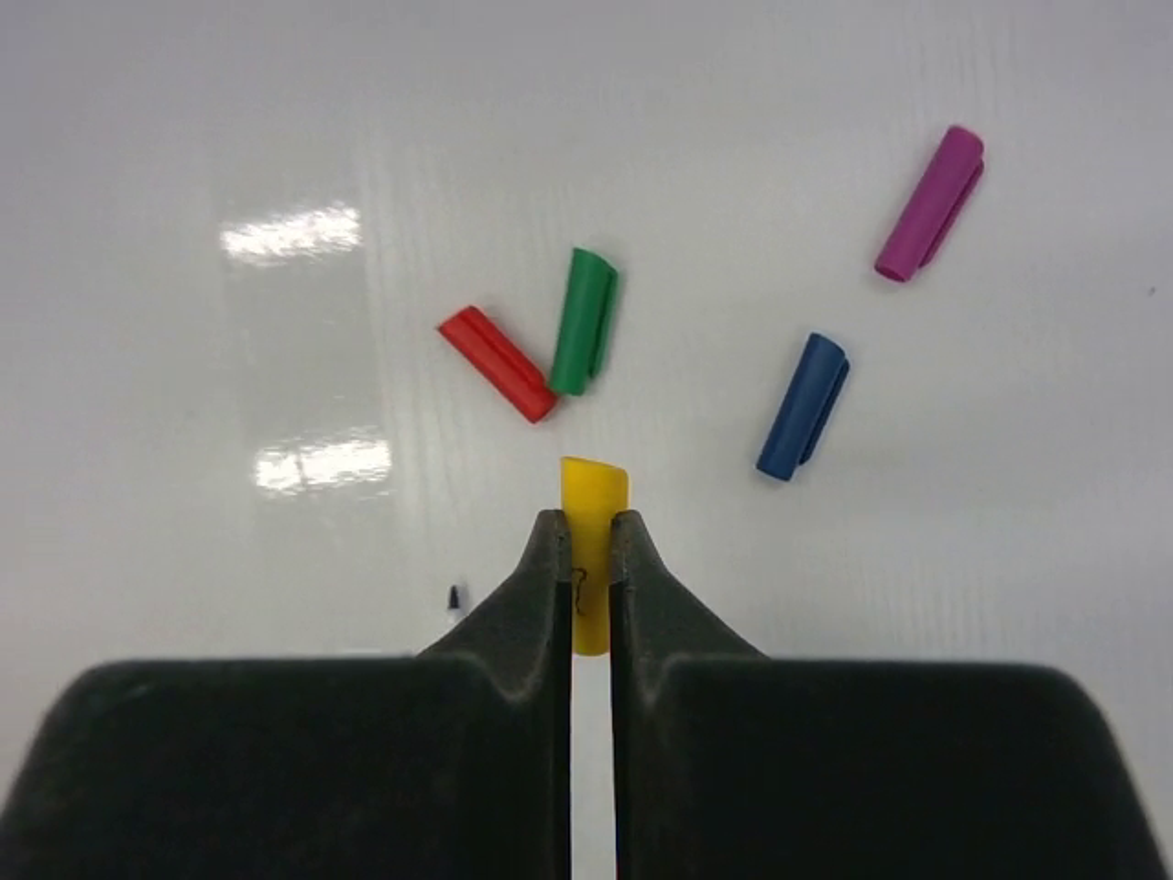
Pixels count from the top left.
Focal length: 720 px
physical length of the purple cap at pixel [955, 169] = 43 mm
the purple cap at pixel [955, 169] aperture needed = 13 mm
